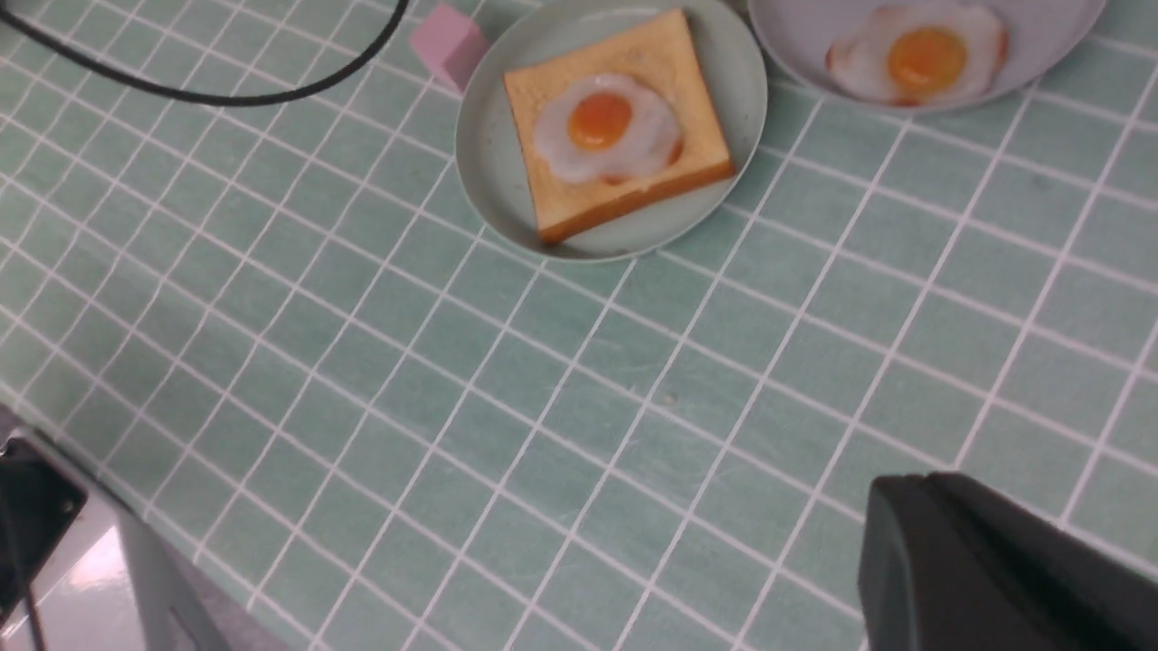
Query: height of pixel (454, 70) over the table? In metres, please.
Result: 0.027 metres
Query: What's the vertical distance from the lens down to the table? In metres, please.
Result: 0.412 metres
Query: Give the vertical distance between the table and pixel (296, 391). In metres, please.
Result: 0.000 metres
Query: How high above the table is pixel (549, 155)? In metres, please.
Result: 0.026 metres
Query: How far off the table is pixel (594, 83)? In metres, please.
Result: 0.029 metres
